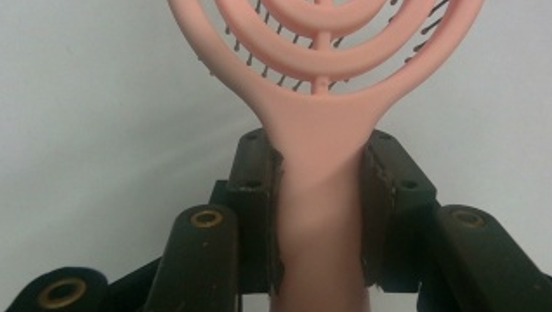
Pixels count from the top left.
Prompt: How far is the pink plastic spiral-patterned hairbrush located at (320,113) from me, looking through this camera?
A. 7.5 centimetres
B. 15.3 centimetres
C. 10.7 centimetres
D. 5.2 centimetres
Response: A

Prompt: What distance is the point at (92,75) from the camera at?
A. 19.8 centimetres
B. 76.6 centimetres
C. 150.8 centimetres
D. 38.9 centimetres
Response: A

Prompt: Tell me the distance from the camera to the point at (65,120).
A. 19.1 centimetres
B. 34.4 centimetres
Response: A

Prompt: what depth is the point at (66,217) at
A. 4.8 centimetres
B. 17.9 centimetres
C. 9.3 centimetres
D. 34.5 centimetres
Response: B

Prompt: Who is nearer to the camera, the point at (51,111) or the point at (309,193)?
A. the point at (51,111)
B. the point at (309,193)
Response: B

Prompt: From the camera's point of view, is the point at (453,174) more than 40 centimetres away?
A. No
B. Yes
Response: A

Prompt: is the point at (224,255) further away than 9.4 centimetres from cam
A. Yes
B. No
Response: B

